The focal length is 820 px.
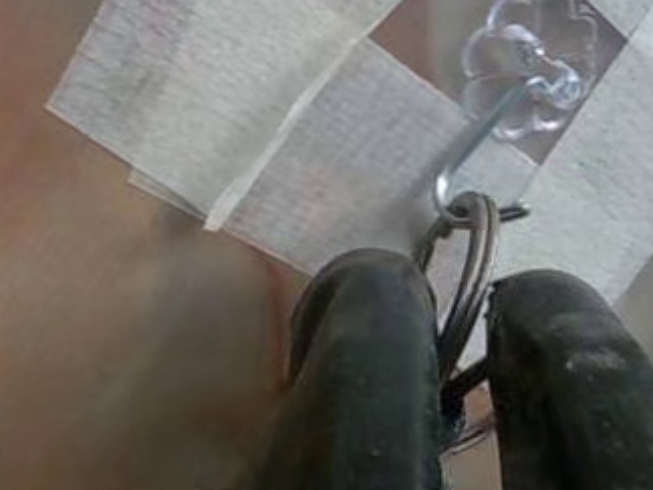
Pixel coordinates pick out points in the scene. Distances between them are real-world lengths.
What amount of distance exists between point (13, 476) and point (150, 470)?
0.02 m

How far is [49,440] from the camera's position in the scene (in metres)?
0.13

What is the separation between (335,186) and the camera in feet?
0.40

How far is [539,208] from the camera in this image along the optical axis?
0.14 m

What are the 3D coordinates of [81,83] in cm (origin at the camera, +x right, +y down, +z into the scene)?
(-3.1, -2.0, 10.5)

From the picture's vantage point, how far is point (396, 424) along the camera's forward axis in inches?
2.54

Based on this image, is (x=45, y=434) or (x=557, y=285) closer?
(x=557, y=285)

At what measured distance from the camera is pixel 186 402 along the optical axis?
0.431 feet

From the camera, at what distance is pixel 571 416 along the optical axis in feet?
0.21

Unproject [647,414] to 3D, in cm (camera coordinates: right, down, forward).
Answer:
(2.6, 1.4, 6.5)

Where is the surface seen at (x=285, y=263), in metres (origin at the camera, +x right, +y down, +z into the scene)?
(-0.006, 0.003, 0.126)

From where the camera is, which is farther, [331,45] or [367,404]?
[331,45]

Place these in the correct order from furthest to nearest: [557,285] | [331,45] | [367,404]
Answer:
[331,45], [557,285], [367,404]

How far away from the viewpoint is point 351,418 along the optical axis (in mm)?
65

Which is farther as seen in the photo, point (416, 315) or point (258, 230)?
point (258, 230)

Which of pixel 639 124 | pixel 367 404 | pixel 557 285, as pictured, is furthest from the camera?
pixel 639 124

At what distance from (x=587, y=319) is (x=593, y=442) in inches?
0.71

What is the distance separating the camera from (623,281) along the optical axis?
151 mm

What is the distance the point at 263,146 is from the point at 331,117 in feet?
0.04

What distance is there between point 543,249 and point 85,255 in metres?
0.07

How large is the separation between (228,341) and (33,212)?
1.40 inches

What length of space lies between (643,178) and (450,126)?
42 millimetres

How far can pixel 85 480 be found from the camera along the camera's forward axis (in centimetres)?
13.2
